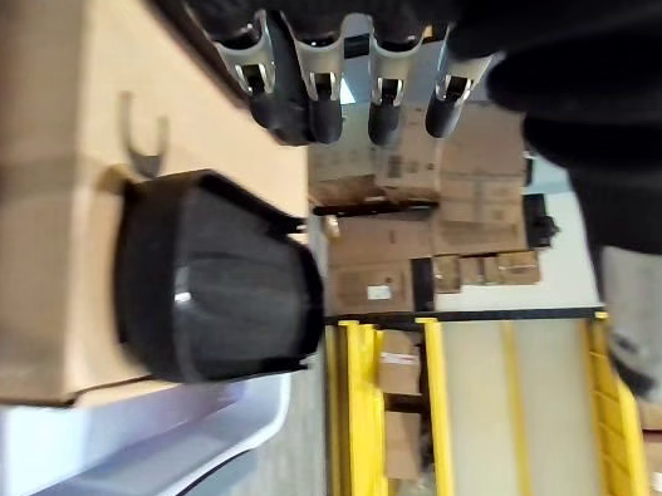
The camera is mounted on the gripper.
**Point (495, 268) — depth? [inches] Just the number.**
66.3

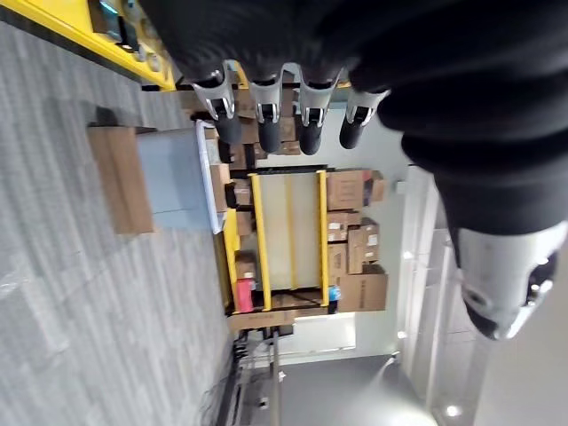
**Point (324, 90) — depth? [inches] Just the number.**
5.9

